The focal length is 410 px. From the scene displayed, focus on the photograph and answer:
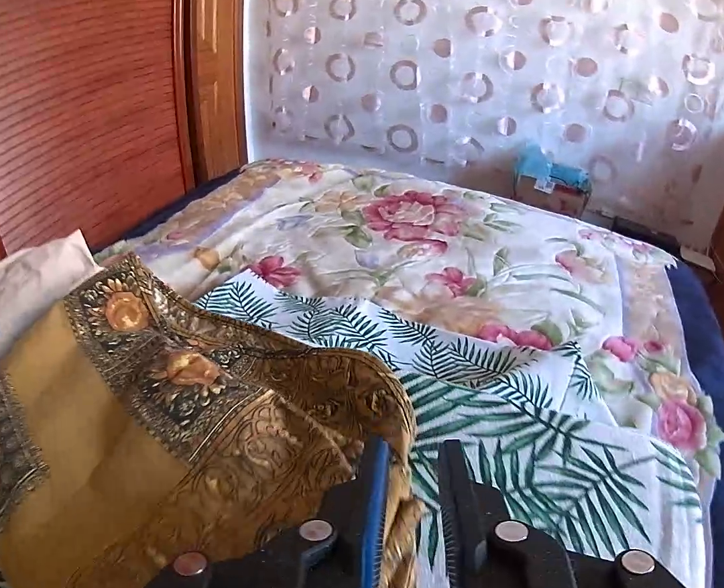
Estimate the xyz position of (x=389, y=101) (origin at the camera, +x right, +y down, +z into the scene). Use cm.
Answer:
(10.4, -90.6, 180.5)

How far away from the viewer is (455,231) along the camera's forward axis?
105.1 centimetres

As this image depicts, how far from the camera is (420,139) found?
1.852 metres

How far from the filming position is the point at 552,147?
5.288 feet

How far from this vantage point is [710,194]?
1322mm

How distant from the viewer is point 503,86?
1.568 meters

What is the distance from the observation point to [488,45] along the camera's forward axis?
1.488 meters

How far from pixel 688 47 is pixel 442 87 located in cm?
110.5

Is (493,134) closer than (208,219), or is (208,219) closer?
(208,219)

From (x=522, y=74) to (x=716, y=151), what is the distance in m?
0.911

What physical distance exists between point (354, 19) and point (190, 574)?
6.719 ft

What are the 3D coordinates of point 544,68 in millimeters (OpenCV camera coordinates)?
(719, -978, 1448)

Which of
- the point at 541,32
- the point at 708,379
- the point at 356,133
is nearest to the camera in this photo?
the point at 708,379

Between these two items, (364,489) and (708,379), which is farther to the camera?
(708,379)

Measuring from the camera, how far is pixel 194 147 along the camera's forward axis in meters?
1.241

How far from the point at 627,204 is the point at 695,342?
1.067 m

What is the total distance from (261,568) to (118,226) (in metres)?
1.227

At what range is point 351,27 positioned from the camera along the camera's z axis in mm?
1652

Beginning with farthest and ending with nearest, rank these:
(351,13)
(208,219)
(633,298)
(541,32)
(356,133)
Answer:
1. (356,133)
2. (351,13)
3. (541,32)
4. (208,219)
5. (633,298)

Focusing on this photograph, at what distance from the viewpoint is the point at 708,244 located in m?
1.433

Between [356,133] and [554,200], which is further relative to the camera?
[356,133]

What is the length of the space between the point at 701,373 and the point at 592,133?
1.250 meters

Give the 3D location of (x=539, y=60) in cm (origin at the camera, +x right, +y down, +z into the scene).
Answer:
(69.6, -101.2, 143.5)
